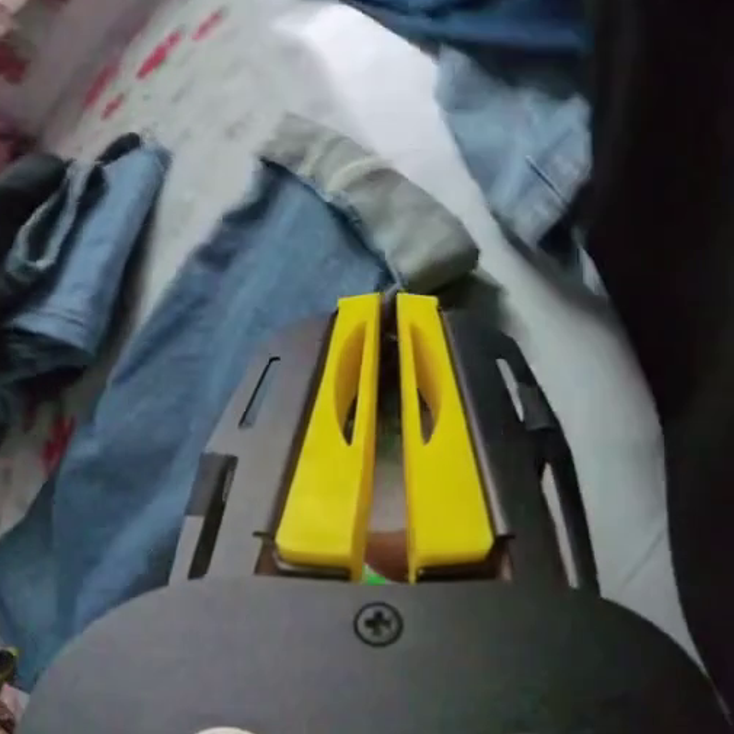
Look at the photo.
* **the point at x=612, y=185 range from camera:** 10 centimetres.
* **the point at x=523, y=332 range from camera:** 19 centimetres.
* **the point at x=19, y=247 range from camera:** 30 centimetres.
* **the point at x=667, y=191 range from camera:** 8 centimetres.
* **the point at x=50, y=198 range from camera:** 33 centimetres.
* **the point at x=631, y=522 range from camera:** 15 centimetres.
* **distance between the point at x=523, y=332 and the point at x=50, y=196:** 47 centimetres.
